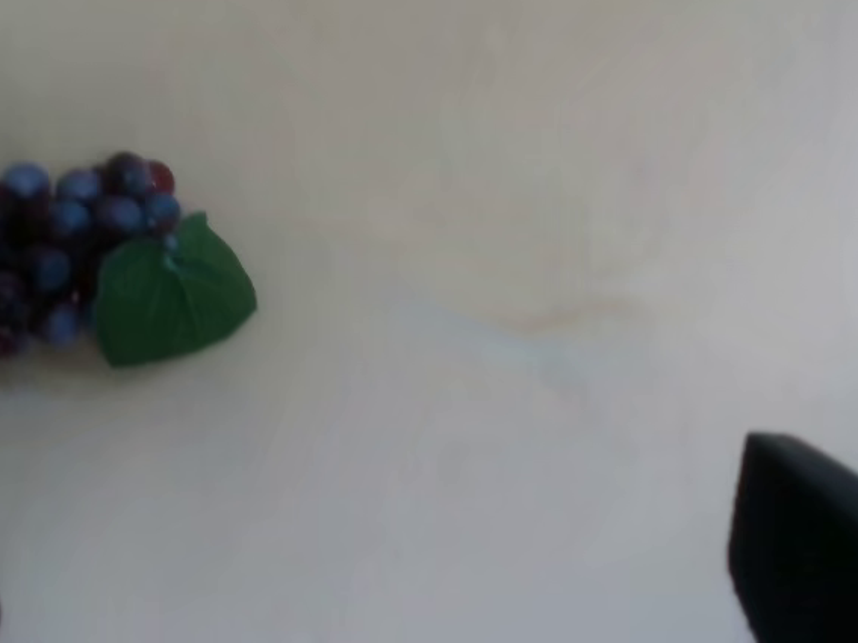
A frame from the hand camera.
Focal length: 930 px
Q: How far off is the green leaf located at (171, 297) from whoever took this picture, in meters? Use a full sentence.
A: The camera sees the green leaf located at (171, 297) at a depth of 0.362 m.
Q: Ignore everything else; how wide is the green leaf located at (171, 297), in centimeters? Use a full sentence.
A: Edge to edge, the green leaf located at (171, 297) spans 6.4 cm.
